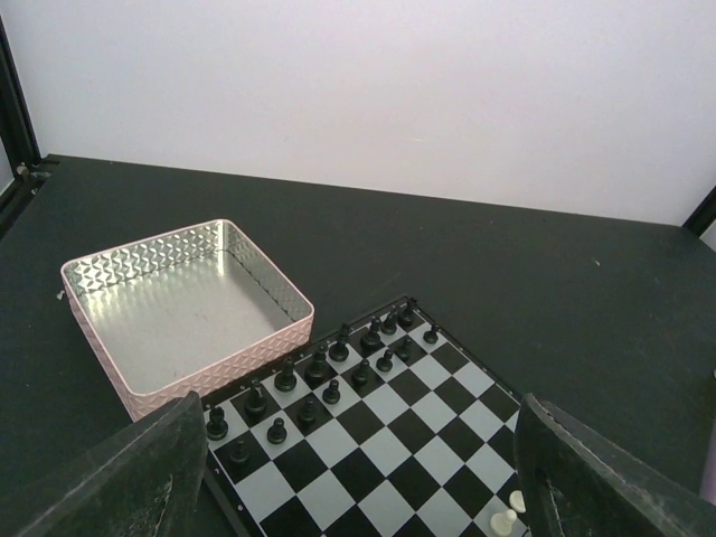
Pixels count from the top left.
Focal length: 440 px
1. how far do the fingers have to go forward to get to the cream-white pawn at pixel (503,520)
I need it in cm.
14.4cm
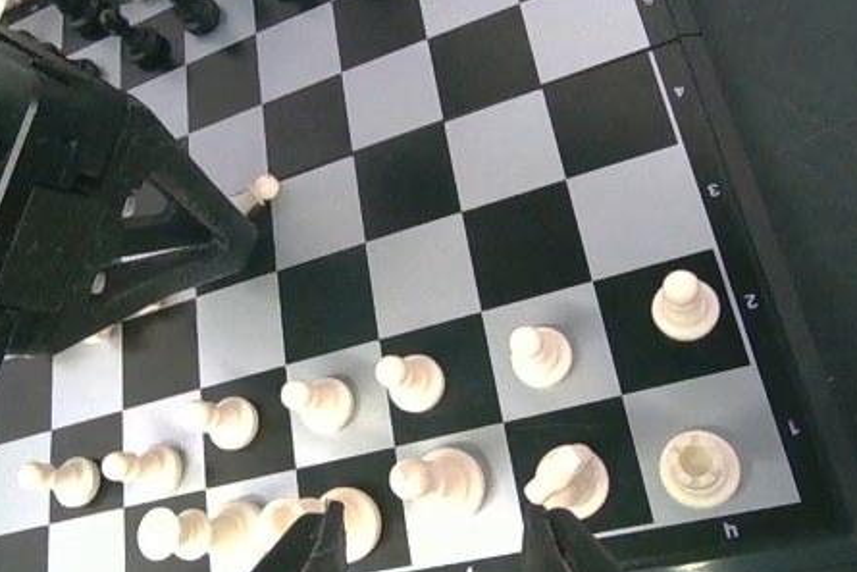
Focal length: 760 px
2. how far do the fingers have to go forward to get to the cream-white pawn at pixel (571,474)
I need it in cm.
7.0cm
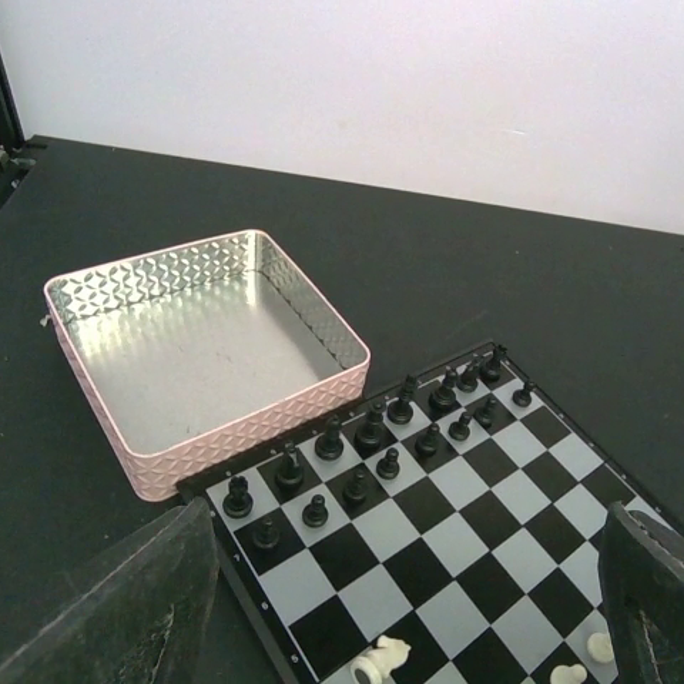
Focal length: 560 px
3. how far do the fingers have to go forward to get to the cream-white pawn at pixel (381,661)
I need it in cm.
11.4cm
